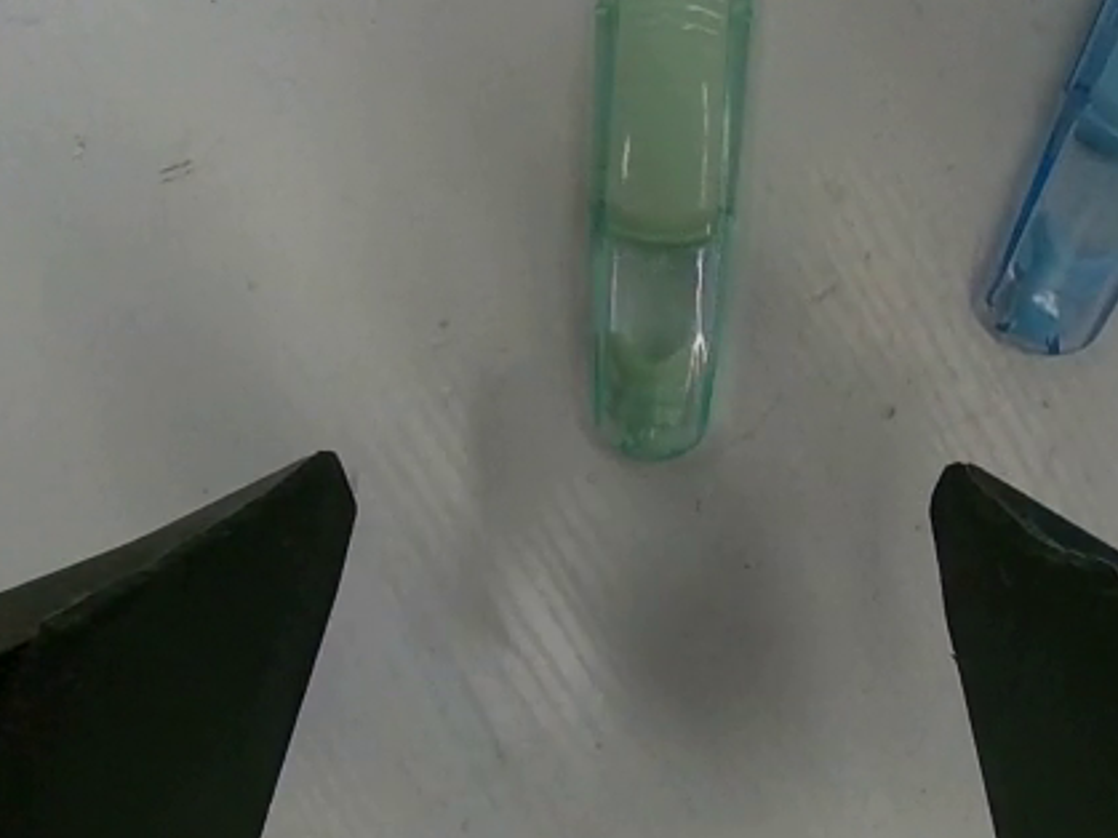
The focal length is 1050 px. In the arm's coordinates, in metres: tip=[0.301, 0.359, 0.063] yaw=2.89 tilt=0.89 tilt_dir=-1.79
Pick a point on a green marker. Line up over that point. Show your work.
Green marker: at (676, 9)
Where the gripper would land: (655, 464)
Gap right in the image ≈ 0.003 m
Gap up in the image ≈ 0.079 m
Image right, in the arm's axes = (cos(yaw), sin(yaw)) = (cos(2.89), sin(2.89)) = (-0.969, 0.249)
Image up, in the arm's axes = (-sin(yaw), cos(yaw)) = (-0.249, -0.969)
Move = gap right · image right + gap up · image up = 0.003 · (-0.969, 0.249) + 0.079 · (-0.249, -0.969) = (-0.023, -0.076) m
Target = tip + move = (0.301, 0.359) + (-0.023, -0.076) = (0.278, 0.283) m
Length of the move = √((-0.023)² + (-0.076)²) = 0.079 m
Lined up to begin with (within 0.02 m)? 0.079 ≥ 0.02, so no
